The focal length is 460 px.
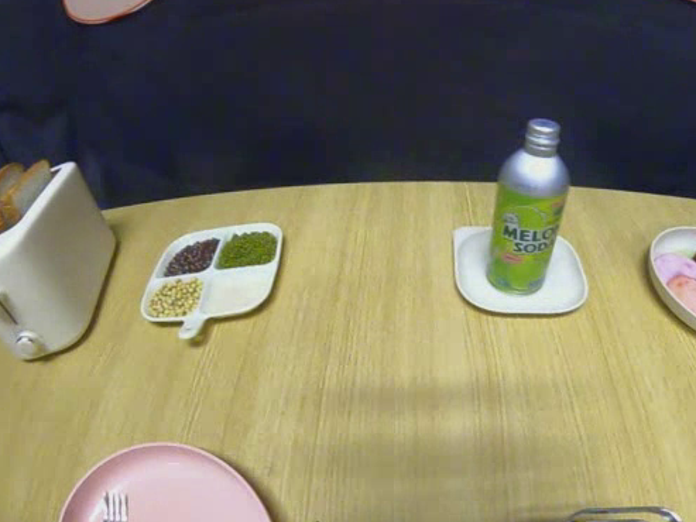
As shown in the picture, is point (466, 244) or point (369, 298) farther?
point (466, 244)

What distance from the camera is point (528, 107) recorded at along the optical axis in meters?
0.613

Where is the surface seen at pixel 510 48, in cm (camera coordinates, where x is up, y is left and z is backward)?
(35.2, -19.8, -55.5)

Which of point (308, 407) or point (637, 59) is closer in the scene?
point (308, 407)

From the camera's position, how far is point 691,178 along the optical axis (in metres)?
0.624

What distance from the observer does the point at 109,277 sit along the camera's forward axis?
0.554 m

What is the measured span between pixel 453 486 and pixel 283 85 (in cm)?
64.0

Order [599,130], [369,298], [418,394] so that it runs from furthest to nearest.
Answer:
[599,130] > [369,298] > [418,394]

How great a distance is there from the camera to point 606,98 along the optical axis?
0.571 m

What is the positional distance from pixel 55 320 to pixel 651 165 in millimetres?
862

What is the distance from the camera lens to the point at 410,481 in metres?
0.291

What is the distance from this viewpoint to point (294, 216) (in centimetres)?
60.1

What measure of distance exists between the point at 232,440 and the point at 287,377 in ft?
0.264

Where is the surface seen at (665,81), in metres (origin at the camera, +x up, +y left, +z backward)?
(0.342, -0.434, -0.523)

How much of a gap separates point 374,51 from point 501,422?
0.567 meters

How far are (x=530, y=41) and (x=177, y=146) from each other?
58.2 centimetres

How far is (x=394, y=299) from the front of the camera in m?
0.450

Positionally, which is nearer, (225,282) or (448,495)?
(448,495)

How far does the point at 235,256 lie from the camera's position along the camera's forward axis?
0.520 metres

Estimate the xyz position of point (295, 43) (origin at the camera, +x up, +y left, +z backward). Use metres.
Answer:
(0.367, 0.093, -0.603)

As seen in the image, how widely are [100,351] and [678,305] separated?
596mm

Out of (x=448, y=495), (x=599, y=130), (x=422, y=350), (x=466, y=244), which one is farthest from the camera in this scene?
(x=599, y=130)

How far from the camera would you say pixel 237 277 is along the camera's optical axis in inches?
19.19
